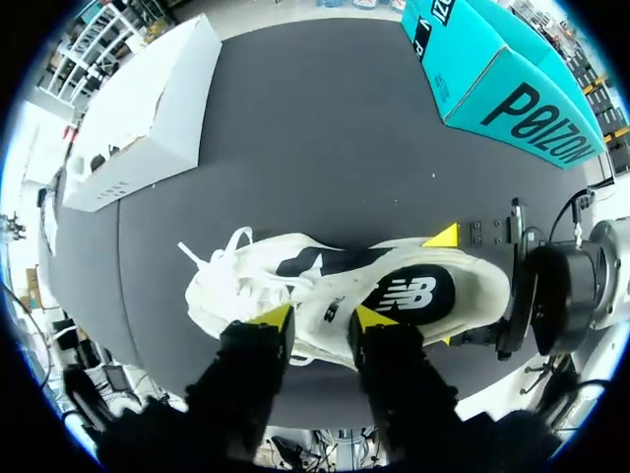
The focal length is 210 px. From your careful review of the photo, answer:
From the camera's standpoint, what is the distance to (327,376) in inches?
8.20

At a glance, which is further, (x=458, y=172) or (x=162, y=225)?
(x=162, y=225)

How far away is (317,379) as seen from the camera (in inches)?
8.22

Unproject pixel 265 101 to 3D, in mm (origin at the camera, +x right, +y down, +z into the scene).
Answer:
(-74, -178, 235)

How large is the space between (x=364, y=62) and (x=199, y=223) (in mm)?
327

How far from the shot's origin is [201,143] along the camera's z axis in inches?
9.38

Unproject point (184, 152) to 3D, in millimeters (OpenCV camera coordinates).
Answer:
(-168, -99, 205)

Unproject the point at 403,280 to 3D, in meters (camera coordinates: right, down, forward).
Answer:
(0.075, 0.044, 0.173)

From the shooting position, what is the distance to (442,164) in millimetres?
214

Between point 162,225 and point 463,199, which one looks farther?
point 162,225

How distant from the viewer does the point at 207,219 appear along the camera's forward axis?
0.754 ft

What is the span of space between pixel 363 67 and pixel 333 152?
158mm

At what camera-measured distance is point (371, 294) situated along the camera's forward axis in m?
0.17

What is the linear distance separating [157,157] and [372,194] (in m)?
0.26

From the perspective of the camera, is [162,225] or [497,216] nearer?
[497,216]

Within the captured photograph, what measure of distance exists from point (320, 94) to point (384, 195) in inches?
6.21

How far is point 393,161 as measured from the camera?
0.717 feet

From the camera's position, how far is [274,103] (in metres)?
0.23

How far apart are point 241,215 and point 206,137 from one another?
0.13 metres

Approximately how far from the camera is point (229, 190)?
230 millimetres

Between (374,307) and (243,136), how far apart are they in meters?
0.25
